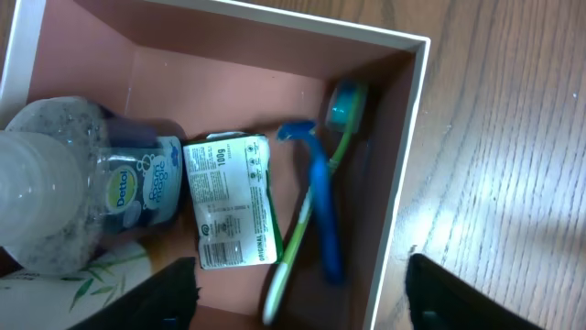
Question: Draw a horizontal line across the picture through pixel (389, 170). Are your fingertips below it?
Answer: Yes.

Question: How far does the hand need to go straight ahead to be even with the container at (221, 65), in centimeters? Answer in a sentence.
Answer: Moving straight along its axis, the tool tip reaches the level of the container at (221, 65) after 16.5 cm.

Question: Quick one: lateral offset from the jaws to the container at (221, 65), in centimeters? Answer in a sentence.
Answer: The lateral offset of the container at (221, 65) from the gripper fingertips is 5.6 cm to the left.

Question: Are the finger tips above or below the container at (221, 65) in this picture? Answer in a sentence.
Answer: The finger tips appear below the container at (221, 65) in the picture.

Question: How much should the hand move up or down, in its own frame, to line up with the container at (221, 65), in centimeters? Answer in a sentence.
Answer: To line the gripper up with the container at (221, 65) in its own frame, it must move 4.1 cm up.

